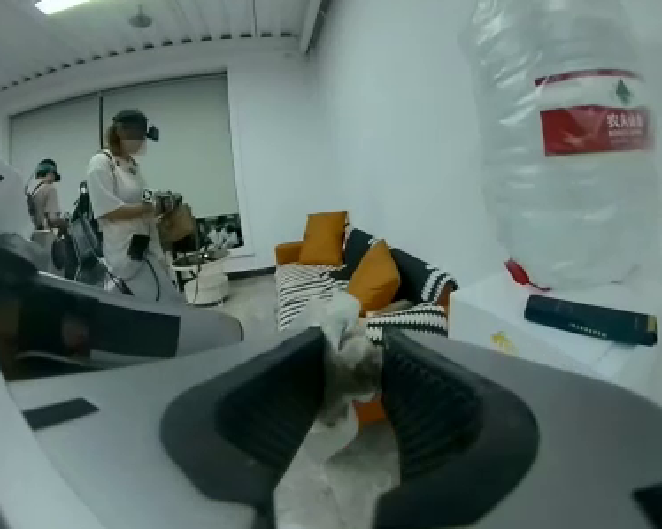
Please tell me the depth of the surface at x=441, y=237 as seen from the camera.
1.00 metres
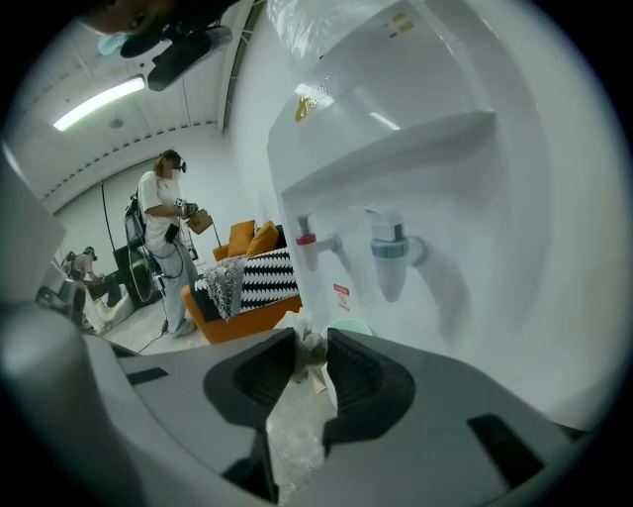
Please tell me the depth of the surface at x=346, y=290 as seen from the camera.
0.22 metres
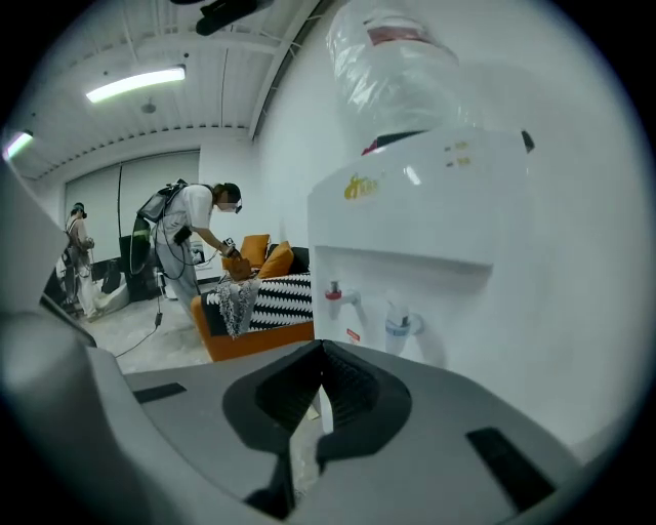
Please tell me the depth of the surface at x=283, y=153 as seen from the camera.
1.25 metres
